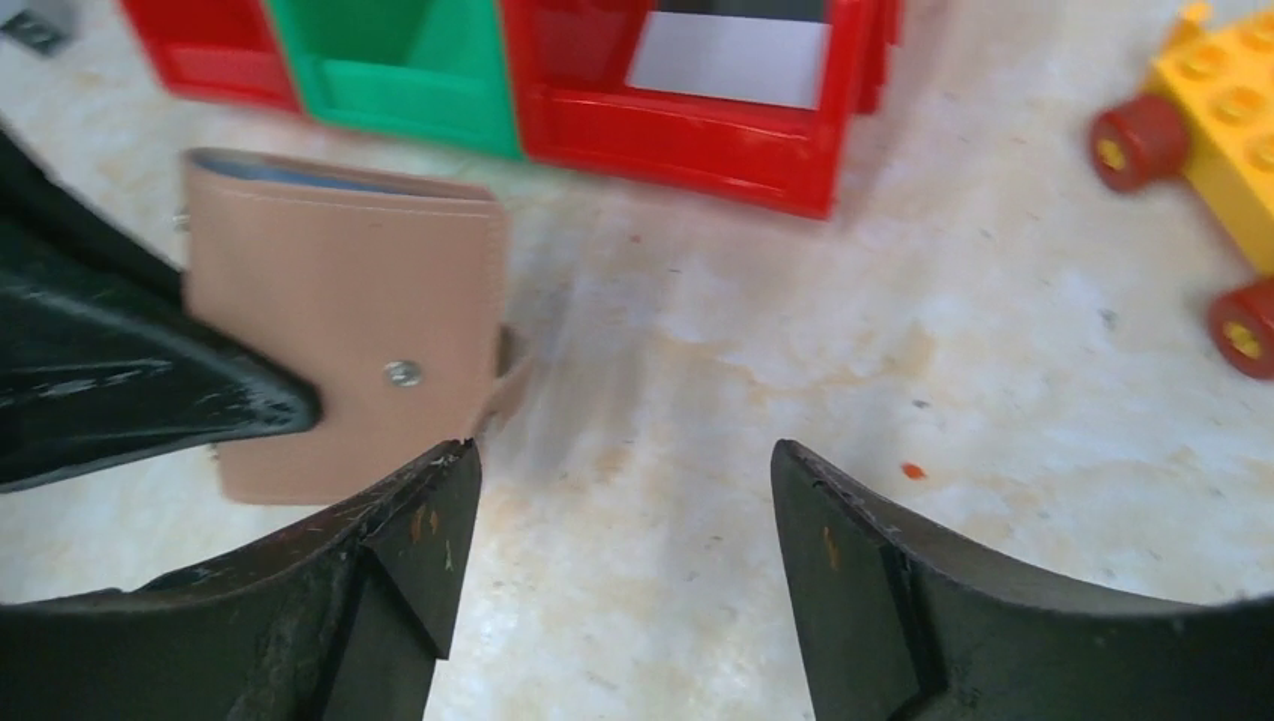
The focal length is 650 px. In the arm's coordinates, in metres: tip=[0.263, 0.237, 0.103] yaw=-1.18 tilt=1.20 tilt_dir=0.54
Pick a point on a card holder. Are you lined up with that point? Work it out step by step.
Card holder: at (347, 269)
Spot straight below the gripper: (714, 493)
Error right in the image ~ -0.062 m
Error up in the image ~ 0.046 m
Image right, in the arm's axes = (cos(yaw), sin(yaw)) = (cos(-1.18), sin(-1.18)) = (0.381, -0.925)
Image up, in the arm's axes = (-sin(yaw), cos(yaw)) = (0.925, 0.381)
Move = error right * image right + error up * image up = -0.062 * (0.381, -0.925) + 0.046 * (0.925, 0.381) = (0.019, 0.075) m
Goal = tip + move = (0.263, 0.237) + (0.019, 0.075) = (0.282, 0.312) m
Length of the move = sqrt(0.019**2 + 0.075**2) = 0.077 m
Lined up (within 0.02 m)? 0.077 >= 0.02, so no
